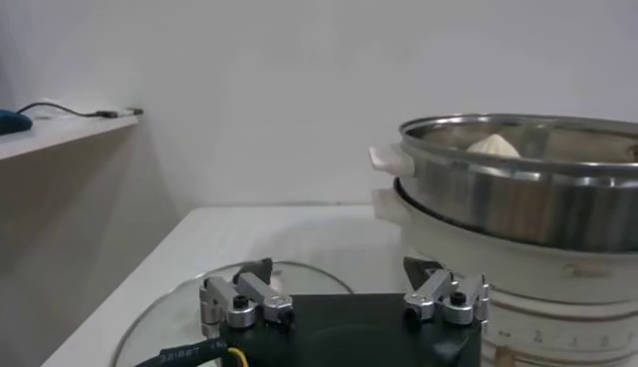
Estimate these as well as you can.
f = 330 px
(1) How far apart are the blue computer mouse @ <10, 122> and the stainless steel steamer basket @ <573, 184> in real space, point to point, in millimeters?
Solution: It comes to 683 mm.
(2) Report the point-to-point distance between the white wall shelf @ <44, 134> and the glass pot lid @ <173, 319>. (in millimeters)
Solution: Approximately 334 mm.
